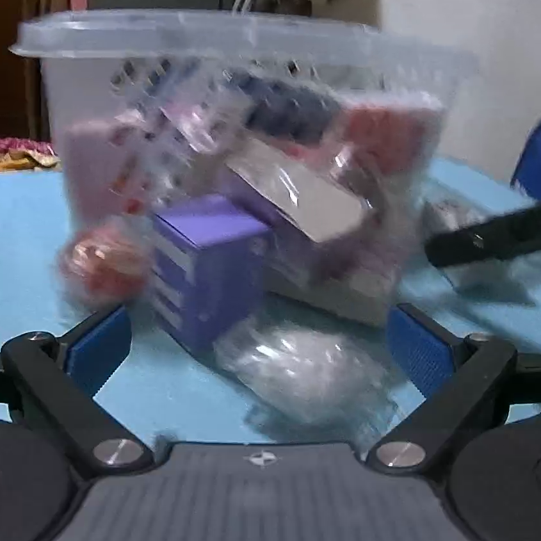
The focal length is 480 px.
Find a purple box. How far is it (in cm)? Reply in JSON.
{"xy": [207, 260], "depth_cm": 18.1}
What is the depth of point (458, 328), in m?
0.223
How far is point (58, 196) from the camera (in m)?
0.327
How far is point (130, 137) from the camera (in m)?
0.231
